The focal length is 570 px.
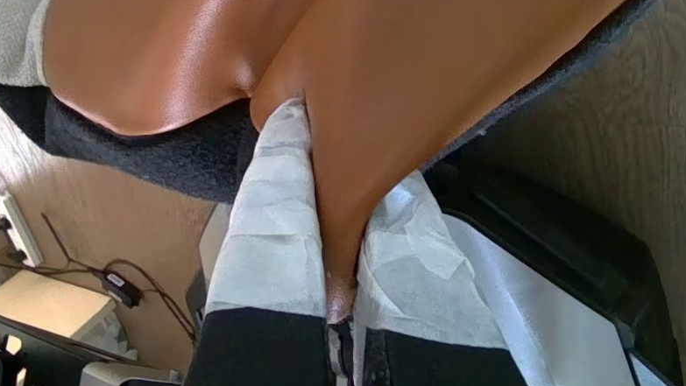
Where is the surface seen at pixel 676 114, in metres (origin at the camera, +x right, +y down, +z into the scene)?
(0.317, -0.077, 0.576)

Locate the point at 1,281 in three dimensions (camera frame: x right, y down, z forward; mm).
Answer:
(-857, 224, 1331)

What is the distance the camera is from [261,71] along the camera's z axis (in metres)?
0.153

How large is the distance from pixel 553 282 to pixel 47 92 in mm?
372

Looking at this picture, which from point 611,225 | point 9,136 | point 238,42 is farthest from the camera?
point 9,136

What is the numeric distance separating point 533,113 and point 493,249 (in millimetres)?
261

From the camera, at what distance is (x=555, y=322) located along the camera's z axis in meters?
0.460

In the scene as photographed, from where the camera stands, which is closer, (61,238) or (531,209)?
(531,209)

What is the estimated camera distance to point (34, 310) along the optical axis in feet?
4.042

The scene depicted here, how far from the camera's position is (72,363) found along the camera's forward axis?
64.2 centimetres

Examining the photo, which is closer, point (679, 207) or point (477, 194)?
point (477, 194)

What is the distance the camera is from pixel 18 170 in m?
1.205

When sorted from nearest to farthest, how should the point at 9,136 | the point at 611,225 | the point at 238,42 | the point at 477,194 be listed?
the point at 238,42 → the point at 477,194 → the point at 611,225 → the point at 9,136

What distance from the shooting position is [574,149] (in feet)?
2.093

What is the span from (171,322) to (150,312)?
59 millimetres

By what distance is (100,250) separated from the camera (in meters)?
1.196

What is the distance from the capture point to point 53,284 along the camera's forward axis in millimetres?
1313

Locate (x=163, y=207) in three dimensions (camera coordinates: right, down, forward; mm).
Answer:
(-341, 28, 1037)

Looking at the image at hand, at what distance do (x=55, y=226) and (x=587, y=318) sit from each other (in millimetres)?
1158

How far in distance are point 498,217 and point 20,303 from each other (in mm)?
1223

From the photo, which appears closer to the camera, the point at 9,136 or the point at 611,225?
the point at 611,225

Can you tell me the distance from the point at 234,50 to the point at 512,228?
1.091ft

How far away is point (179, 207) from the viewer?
101.8cm
